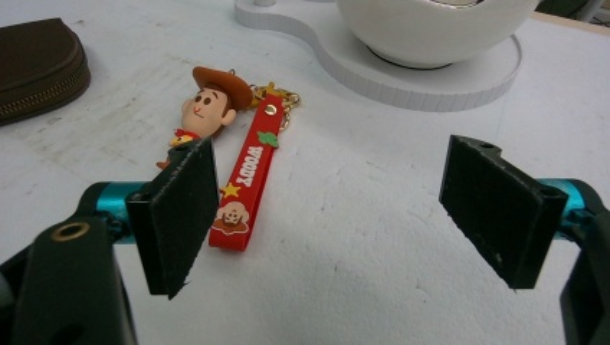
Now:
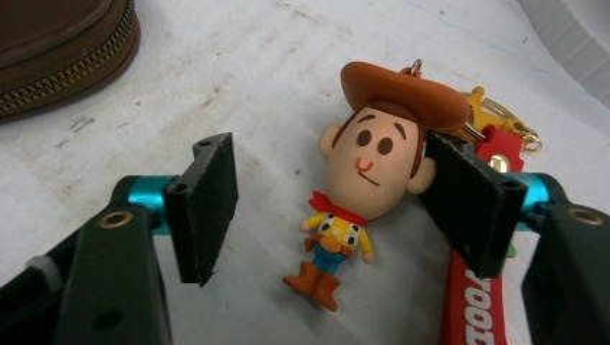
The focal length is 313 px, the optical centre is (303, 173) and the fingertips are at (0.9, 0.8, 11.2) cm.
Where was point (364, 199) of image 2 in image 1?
[197, 125]
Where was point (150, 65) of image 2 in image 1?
[95, 92]
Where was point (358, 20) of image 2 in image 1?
[219, 61]
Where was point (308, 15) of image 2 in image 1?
[190, 62]
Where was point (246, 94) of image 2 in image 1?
[150, 99]
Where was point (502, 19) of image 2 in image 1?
[300, 55]
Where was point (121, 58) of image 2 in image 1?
[78, 87]
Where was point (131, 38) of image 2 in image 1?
[85, 77]
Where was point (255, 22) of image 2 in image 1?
[159, 67]
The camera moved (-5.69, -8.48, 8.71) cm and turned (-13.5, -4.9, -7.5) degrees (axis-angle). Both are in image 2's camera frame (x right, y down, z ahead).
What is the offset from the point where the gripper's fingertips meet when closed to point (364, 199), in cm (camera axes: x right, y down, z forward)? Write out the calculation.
In image 1: (197, 125)
Lens distortion: small
With the camera's turn undone = (197, 125) rotated by (13.5, 4.9, 7.5) degrees = (232, 35)
Disparity in y = 35 - 199 = -164 px
Pixels from centre = 35 - 173 = -138 px
Depth = (focal length · move down - pixels from centre · move ahead) / disparity = (313 · (-8.48) - (-138) · 8.71) / (-164) = (-2654.24 - (-1201.98)) / (-164) = -1452.26 / (-164) = 8.9 cm
Right of the camera = (x - centre x) · depth / focal length = (364 - 303) · 8.9 / 313 = 1.7 cm
Down from the camera = (y - centre y) · depth / focal length = (199 - 173) · 8.9 / 313 = 0.7 cm
Offset = (right, down, depth) - fingertips = (1.7, 0.7, 8.9) - (0.9, 0.8, 11.2) = (0.8, -0.1, -2.3) cm
Between the fingers? yes
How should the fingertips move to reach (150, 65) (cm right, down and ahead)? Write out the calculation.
In image 1: (95, 92)
Lens distortion: small
With the camera's turn undone = (95, 92) rotated by (13.5, 4.9, 7.5) degrees = (130, -14)
Disparity in y = -14 - 65 = -79 px
Pixels from centre = -14 - 173 = -187 px
Depth = (focal length · move down - pixels from centre · move ahead) / disparity = (313 · (-8.48) - (-187) · 8.71) / (-79) = (-2654.24 - (-1628.77)) / (-79) = -1025.47 / (-79) = 13.0 cm
Right of the camera = (x - centre x) · depth / focal length = (150 - 303) · 13.0 / 313 = -6.4 cm
Down from the camera = (y - centre y) · depth / focal length = (65 - 173) · 13.0 / 313 = -4.5 cm
Offset = (right, down, depth) - fingertips = (-6.4, -4.5, 13.0) - (0.9, 0.8, 11.2) = (-7.3, -5.3, 1.8) cm
Between the fingers? no
